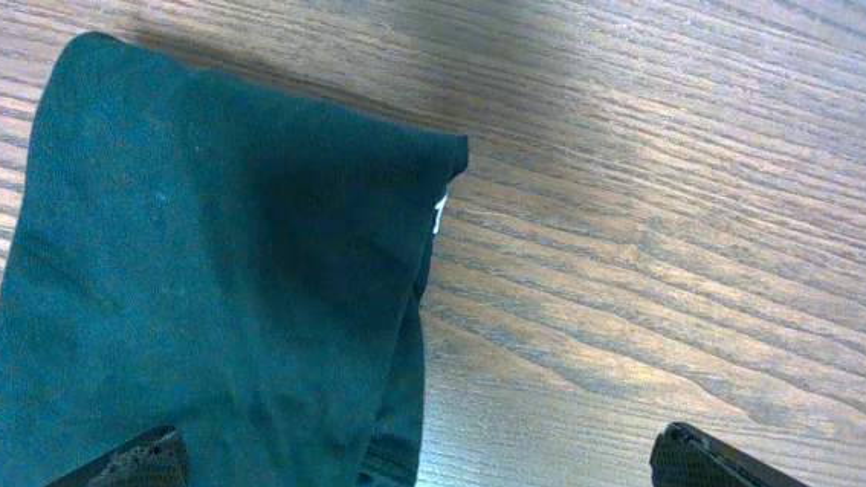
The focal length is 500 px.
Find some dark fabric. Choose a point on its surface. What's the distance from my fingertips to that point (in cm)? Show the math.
Where the fingertips would meet: at (416, 451), depth ~ 9.5 cm
Dark fabric: at (206, 313), depth ~ 18.0 cm
Forward = object depth - fingertip depth = 18.0 - 9.5 = 8.5 cm
Right of the fingertips ~ -7.7 cm
Down from the fingertips ~ -2.0 cm
Distance = sqrt(forward**2 + right**2 + down**2) = sqrt(8.5**2 + (-7.7)**2 + (-2.0)**2) = 11.6 cm
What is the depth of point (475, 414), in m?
0.219
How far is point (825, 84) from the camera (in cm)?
24.3
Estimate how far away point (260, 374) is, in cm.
18.6
